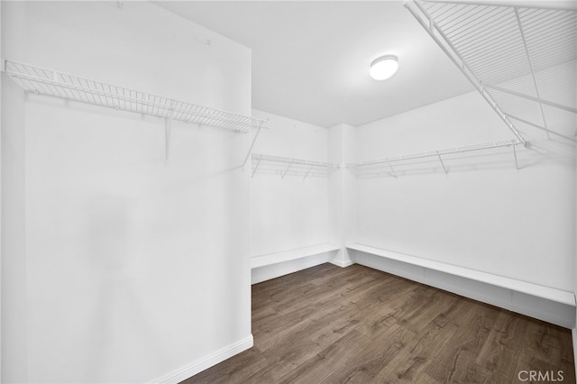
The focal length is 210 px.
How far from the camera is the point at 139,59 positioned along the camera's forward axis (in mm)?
1244

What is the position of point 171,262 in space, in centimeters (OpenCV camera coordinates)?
(-74, 45, 132)

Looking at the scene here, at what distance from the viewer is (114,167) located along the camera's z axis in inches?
46.0

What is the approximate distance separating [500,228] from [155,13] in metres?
3.51

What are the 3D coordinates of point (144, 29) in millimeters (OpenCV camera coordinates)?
(-872, -987, 1267)

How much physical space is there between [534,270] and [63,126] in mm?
3763

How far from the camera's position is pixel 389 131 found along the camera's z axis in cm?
319

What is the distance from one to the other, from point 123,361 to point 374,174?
340 centimetres

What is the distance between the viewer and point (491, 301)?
2.21 meters

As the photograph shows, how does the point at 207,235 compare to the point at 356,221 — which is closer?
the point at 207,235

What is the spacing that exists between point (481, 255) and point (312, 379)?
224 centimetres

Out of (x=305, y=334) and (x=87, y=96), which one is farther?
(x=305, y=334)

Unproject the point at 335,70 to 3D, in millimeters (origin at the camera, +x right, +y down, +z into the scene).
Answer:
(458, -1174, 2021)

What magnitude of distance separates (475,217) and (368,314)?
5.33 feet

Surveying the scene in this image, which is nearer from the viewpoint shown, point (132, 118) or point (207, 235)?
point (132, 118)

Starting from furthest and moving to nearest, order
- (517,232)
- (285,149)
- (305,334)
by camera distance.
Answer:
(285,149), (517,232), (305,334)

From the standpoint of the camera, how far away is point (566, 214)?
1840 millimetres

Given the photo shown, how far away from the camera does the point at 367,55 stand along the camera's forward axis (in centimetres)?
180

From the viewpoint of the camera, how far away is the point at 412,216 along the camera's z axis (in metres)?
2.89

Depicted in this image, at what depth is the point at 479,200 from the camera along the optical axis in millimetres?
2328

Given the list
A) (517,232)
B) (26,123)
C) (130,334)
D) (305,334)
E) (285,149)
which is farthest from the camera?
(285,149)

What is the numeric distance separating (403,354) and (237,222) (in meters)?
1.58

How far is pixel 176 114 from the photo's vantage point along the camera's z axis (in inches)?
52.1
